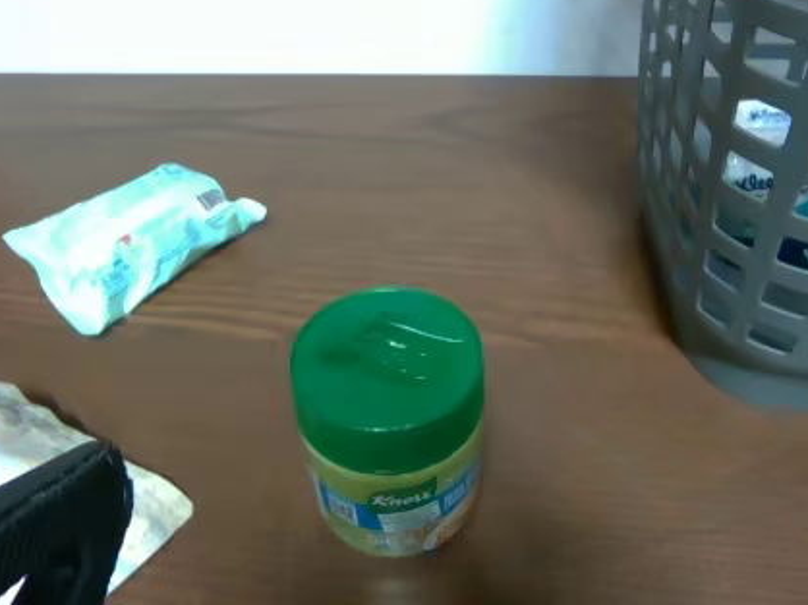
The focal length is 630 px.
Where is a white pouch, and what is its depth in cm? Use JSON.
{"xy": [109, 248], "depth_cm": 34.0}
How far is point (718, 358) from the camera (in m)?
0.30
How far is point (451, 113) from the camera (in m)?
0.55
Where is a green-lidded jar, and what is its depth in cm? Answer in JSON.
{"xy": [389, 391], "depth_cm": 20.0}
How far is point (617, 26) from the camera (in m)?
0.58
